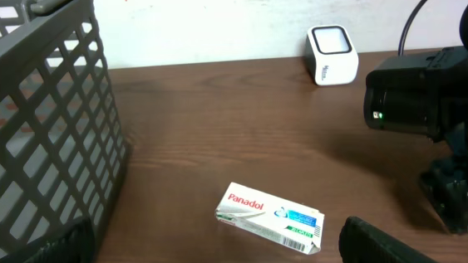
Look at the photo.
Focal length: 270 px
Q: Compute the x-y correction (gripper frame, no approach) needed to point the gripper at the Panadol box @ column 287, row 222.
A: 85 mm right / 167 mm down
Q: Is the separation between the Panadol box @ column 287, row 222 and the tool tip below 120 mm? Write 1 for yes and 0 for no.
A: 0
